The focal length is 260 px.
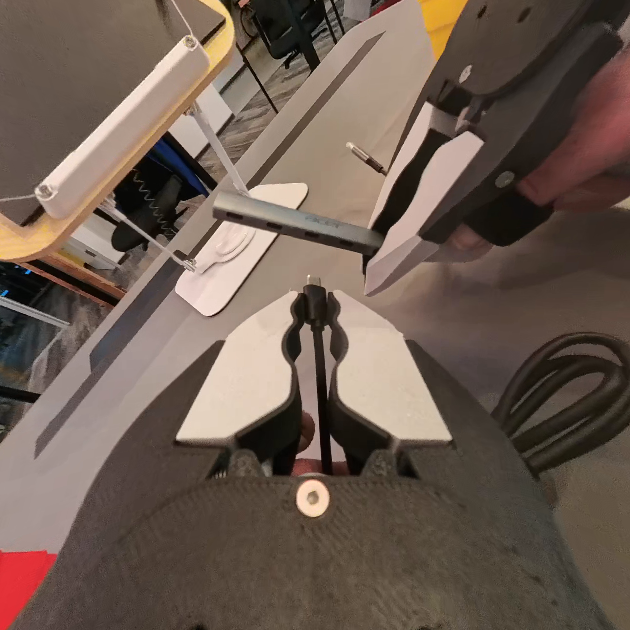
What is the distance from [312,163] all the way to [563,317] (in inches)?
14.40

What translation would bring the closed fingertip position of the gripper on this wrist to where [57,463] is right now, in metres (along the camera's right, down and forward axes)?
(-0.346, 0.210, 0.213)

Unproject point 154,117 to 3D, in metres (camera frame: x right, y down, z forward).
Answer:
(-0.153, -0.188, 0.251)

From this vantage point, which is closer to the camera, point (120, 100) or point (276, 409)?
point (276, 409)

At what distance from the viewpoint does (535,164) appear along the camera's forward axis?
0.09 meters

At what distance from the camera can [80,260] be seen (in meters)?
3.90

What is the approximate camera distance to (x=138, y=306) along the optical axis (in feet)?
1.58

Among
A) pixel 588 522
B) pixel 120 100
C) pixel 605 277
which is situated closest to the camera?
pixel 588 522

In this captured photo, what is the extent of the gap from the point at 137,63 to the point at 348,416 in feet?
1.23

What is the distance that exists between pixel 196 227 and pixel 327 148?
29.8 cm

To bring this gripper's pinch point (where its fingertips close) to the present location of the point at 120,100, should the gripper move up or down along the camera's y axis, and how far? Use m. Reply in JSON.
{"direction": "up", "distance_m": 0.191}

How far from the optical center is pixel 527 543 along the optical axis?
47mm

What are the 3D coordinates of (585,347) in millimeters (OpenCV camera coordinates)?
(133, 16, 131)

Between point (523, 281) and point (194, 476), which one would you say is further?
point (523, 281)

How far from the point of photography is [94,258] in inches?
140.28

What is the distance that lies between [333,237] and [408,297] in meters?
0.08

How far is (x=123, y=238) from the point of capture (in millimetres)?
1535

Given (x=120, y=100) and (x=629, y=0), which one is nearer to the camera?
(x=629, y=0)

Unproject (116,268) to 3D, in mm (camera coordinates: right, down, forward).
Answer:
(-2611, -610, 3474)

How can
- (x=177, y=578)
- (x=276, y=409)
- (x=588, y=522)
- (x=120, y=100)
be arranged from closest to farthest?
(x=177, y=578)
(x=276, y=409)
(x=588, y=522)
(x=120, y=100)

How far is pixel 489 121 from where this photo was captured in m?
0.10

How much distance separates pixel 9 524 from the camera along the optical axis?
1.130ft

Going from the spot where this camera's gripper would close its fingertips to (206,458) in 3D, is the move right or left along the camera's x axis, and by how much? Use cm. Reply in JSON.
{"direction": "left", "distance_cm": 2.5}

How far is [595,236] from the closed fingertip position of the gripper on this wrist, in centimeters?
16.8

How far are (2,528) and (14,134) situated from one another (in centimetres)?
48.2

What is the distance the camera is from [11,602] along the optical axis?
157 millimetres

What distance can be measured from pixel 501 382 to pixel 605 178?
105 millimetres
